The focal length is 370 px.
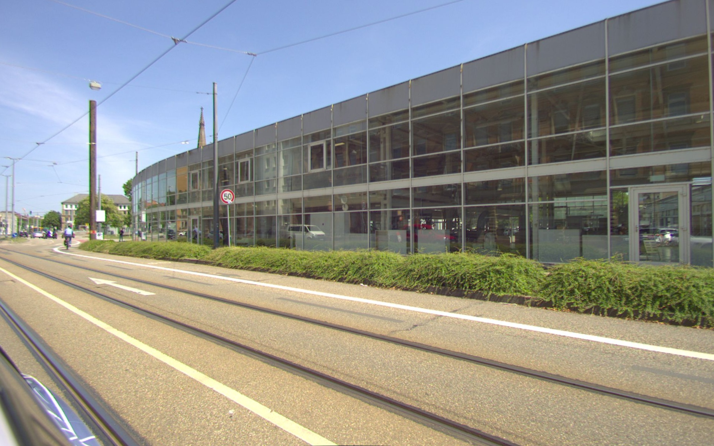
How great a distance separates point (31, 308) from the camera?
7185 mm

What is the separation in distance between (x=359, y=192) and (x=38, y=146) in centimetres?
1544

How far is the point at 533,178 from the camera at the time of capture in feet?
41.1

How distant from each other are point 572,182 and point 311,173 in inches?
1035

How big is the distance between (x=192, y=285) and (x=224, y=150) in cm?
1610

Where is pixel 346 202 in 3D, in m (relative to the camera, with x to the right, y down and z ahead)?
(-0.25, -0.96, 18.45)

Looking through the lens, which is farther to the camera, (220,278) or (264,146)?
(264,146)

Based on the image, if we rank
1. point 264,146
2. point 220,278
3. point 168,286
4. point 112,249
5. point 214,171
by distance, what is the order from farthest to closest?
point 214,171 > point 112,249 > point 264,146 > point 220,278 > point 168,286

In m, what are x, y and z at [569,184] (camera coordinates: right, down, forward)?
(19.78, -3.31, 33.61)

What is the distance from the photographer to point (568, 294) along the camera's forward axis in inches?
264

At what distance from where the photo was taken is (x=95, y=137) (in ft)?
108

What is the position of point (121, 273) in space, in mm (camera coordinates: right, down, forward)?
(-8051, 1759, 13000)

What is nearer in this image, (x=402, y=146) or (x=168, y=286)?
(x=168, y=286)

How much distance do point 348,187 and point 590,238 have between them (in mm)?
9441

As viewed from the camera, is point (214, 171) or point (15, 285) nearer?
point (15, 285)

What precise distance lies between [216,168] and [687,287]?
930 inches

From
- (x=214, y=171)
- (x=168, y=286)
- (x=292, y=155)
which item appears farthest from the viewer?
(x=214, y=171)

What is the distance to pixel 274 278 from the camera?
37.6 feet

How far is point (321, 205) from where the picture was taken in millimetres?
19619

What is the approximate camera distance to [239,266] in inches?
534

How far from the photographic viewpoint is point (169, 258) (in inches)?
705

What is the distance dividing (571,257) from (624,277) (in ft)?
19.5

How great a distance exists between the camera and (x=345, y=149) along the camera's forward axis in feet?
72.5
